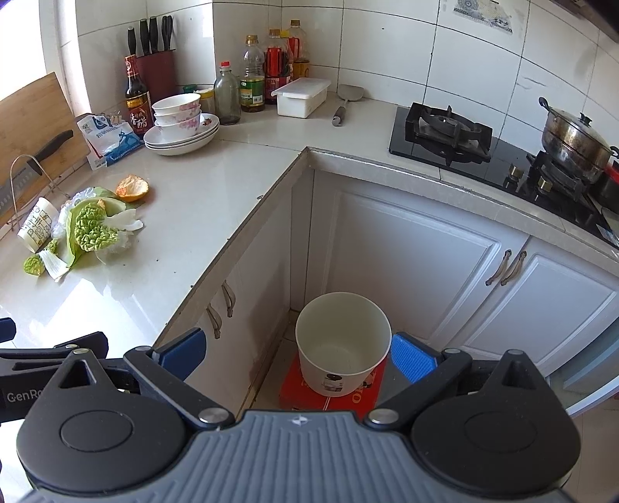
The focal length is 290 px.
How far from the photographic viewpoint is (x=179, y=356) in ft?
0.336

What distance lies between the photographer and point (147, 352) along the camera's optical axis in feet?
0.291

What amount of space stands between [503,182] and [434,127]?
0.843 feet

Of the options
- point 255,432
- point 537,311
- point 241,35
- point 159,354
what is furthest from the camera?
point 537,311

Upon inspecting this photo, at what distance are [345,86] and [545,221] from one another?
797 mm

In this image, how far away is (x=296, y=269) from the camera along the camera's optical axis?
3.261 feet

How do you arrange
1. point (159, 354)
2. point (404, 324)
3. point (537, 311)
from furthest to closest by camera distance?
point (404, 324) > point (537, 311) > point (159, 354)

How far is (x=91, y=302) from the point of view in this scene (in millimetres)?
304

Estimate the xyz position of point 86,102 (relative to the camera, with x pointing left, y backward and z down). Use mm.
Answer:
(564, -510, -433)

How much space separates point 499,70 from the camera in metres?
0.645

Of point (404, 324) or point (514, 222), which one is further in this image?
point (404, 324)

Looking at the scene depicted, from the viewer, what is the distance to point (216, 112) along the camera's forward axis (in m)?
0.662

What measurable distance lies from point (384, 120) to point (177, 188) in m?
0.629

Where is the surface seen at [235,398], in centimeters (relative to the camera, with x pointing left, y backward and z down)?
(20.3, -82.3, 41.3)

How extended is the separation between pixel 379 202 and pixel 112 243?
58.9 centimetres

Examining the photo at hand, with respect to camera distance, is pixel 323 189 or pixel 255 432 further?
pixel 323 189

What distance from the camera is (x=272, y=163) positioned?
0.534m

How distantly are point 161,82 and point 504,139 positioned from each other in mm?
1181

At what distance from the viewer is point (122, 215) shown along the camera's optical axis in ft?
1.264

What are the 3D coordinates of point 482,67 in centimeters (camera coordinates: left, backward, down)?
(-63.2, -67.2, -69.1)

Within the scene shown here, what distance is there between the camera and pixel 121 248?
1.185ft

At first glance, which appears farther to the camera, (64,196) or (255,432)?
(64,196)

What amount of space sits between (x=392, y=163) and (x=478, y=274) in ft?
1.372
